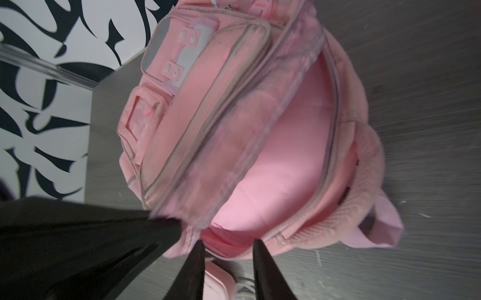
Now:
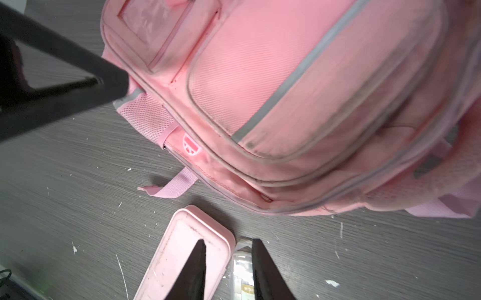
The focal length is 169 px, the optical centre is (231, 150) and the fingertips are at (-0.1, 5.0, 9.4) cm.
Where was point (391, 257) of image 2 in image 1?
[372, 279]
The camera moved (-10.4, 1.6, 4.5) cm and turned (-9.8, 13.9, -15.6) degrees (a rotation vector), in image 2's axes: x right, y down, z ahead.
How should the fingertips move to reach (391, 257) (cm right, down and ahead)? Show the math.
In image 1: (372, 279)
Lens distortion: small
Corrected for the turn = (372, 279) rotated by (9.8, -13.9, 15.6) degrees = (277, 247)
Shift in x = 277 − 391 = -114 px
Pixels from centre = 277 − 231 = 46 px
Depth = (focal length × move right − pixels from centre × move ahead) ÷ shift = (169 × (-10.4) − 46 × 4.5) ÷ (-114) = (-1757.6 − 207) ÷ (-114) = -1964.6 ÷ (-114) = 17.2 cm
Right of the camera ≈ 16.5 cm
Down from the camera ≈ 10.2 cm
From the fingertips = (right, down, depth) − fingertips = (16.5, 10.2, 17.2) − (-0.1, 5.0, 9.4) = (16.6, 5.2, 7.8) cm
Between the fingers? no
